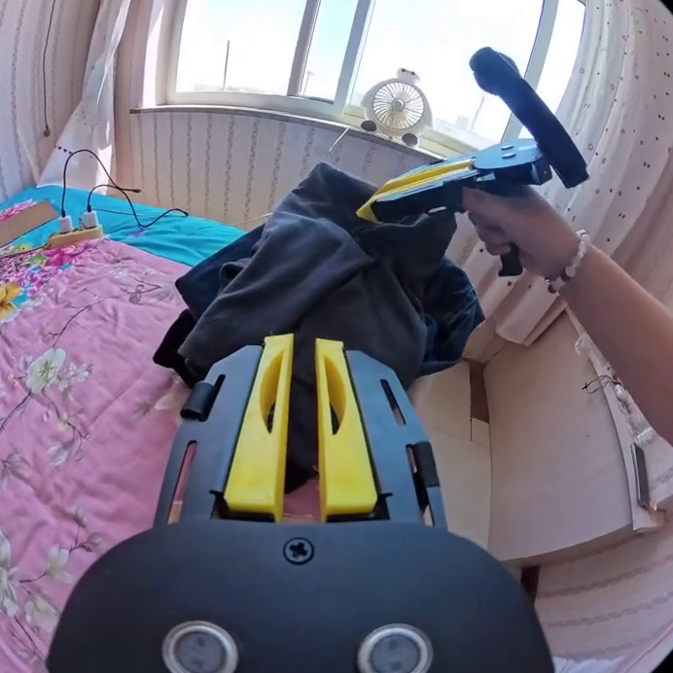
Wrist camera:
Please report the distance between the lens and pixel column 358, row 443.
Answer:
0.077m
What's the distance to pixel column 165, row 201 from the camera position?
Answer:
1.282m
For pixel column 148, row 142 and pixel column 116, row 340, which is farther from the camera?
Answer:
pixel column 148, row 142
Find the distance between pixel column 358, row 443 and pixel column 123, row 159.
Answer:
1.975m
Guess how far pixel column 123, row 159 is from the lens.
Answer:
1.113m
Tell me if pixel column 172, row 109 is farther away than pixel column 152, row 284. True or false?
Answer:
true
